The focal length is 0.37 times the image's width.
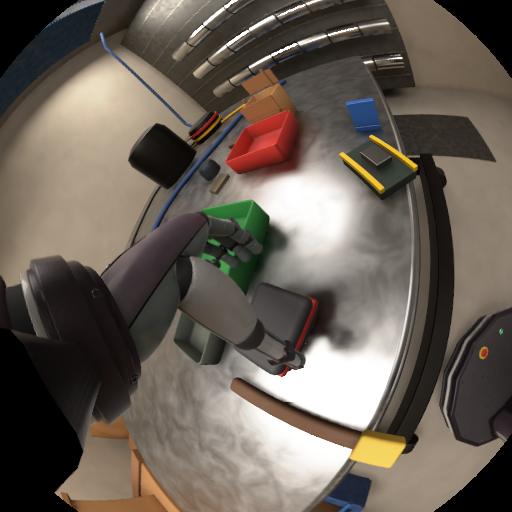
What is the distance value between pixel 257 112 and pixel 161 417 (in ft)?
2.545

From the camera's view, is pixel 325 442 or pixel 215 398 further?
pixel 215 398

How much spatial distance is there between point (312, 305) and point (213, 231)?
0.120m

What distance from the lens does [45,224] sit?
887 millimetres

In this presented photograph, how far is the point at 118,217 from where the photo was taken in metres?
1.483

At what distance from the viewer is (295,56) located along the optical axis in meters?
0.968

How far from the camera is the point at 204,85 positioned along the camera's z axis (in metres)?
1.589

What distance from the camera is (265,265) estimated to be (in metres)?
0.277

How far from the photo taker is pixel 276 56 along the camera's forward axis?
991mm

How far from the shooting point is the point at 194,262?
8.4 centimetres

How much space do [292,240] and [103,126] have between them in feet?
7.418

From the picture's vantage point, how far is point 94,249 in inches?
51.82

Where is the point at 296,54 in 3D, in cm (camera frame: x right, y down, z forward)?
(35.7, -177.8, 93.4)

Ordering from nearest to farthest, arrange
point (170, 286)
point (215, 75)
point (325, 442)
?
point (170, 286), point (325, 442), point (215, 75)

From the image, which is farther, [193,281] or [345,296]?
[345,296]

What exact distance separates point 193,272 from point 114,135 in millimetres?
2249

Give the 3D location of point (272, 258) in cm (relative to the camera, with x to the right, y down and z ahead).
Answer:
(2.4, 0.4, 27.4)

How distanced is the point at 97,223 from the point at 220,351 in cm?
185.9

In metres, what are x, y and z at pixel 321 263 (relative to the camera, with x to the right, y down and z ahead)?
(0.082, 0.009, 0.224)

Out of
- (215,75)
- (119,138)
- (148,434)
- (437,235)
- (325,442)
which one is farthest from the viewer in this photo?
(215,75)

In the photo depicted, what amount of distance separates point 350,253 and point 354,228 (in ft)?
0.113

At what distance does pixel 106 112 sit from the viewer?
110.4 cm
